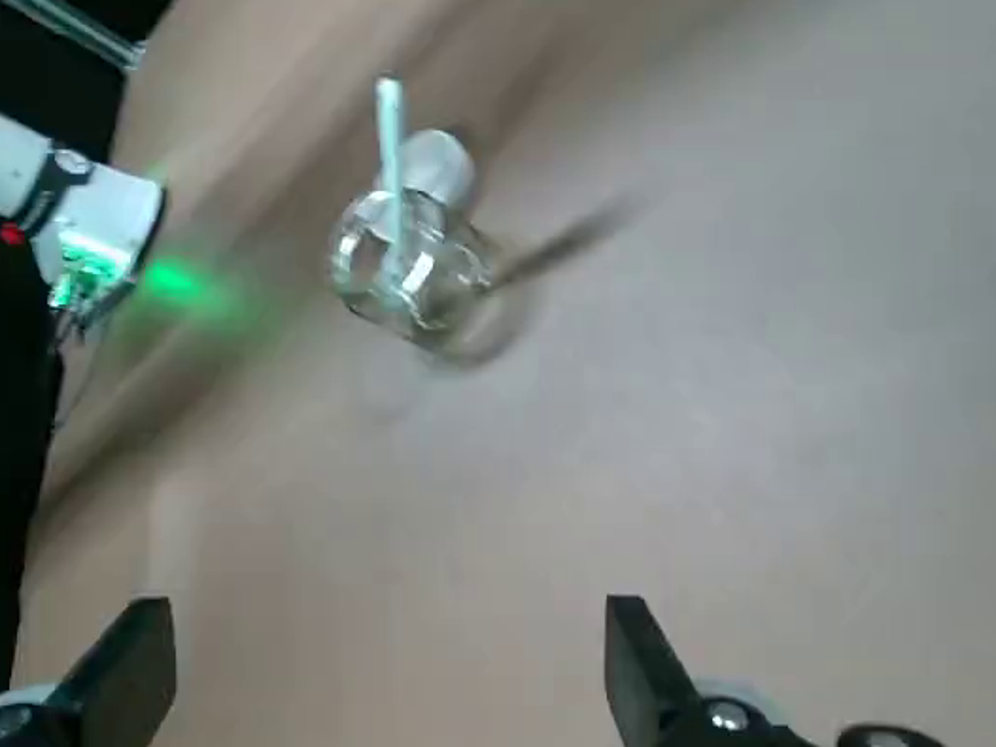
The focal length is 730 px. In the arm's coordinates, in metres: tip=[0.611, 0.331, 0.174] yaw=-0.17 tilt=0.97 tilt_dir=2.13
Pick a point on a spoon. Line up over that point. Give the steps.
Spoon: at (388, 137)
Going straight down, the gripper lands at: (750, 675)
Offset right in the picture ≈ -0.091 m
Offset up in the picture ≈ 0.262 m
Picture right, in the arm's axes = (cos(yaw), sin(yaw)) = (cos(-0.17), sin(-0.17)) = (0.986, -0.169)
Picture up, in the arm's axes = (-sin(yaw), cos(yaw)) = (0.169, 0.986)
Move = offset right · picture right + offset up · picture up = -0.091 · (0.986, -0.169) + 0.262 · (0.169, 0.986) = (-0.045, 0.274) m
Target = tip + move = (0.611, 0.331) + (-0.045, 0.274) = (0.566, 0.605) m
Distance to move = √((-0.045)² + 0.274²) = 0.278 m
Already lined up (within 0.02 m)? 0.278 ≥ 0.02, so no
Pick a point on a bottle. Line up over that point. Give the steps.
Bottle: at (405, 275)
Going straight down, the gripper lands at: (750, 675)
Offset right in the picture ≈ -0.124 m
Offset up in the picture ≈ 0.213 m
Picture right, in the arm's axes = (cos(yaw), sin(yaw)) = (cos(-0.17), sin(-0.17)) = (0.986, -0.169)
Picture up, in the arm's axes = (-sin(yaw), cos(yaw)) = (0.169, 0.986)
Move = offset right · picture right + offset up · picture up = -0.124 · (0.986, -0.169) + 0.213 · (0.169, 0.986) = (-0.086, 0.231) m
Target = tip + move = (0.611, 0.331) + (-0.086, 0.231) = (0.525, 0.562) m
Distance to move = √((-0.086)² + 0.231²) = 0.246 m
Already lined up (within 0.02 m)? 0.246 ≥ 0.02, so no
